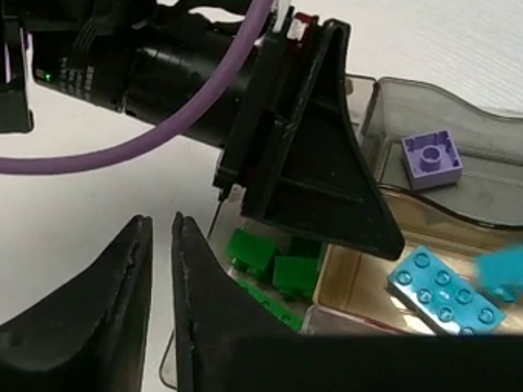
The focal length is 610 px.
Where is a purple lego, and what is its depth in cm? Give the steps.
Pixel: (432, 162)
Edges: (406, 164), (458, 154)
Size in pixels = sqrt((458 - 406)**2 + (164 - 154)**2) = 53 px
Physical size ~ 3.5 cm
Depth = focal length * physical size / size in pixels = 610 * 3.5 / 53 = 40.3 cm
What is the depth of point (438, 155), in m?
0.41
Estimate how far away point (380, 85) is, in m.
0.40
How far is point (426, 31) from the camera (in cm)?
47.3
